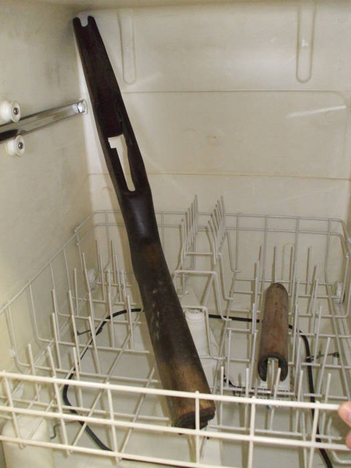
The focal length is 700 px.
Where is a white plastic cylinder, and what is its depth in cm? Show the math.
Pixel: (198, 329)
Edge pixels: (192, 309), (204, 355)
Size in pixels = sqrt((204 - 192)**2 + (355 - 309)**2) = 48 px
Real size ~ 8.5 cm
Depth = focal length * real size / size in pixels = 700 * 8.5 / 48 = 124.0 cm
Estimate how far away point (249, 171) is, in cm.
148.1
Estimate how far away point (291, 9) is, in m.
1.33
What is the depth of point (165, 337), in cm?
108.3
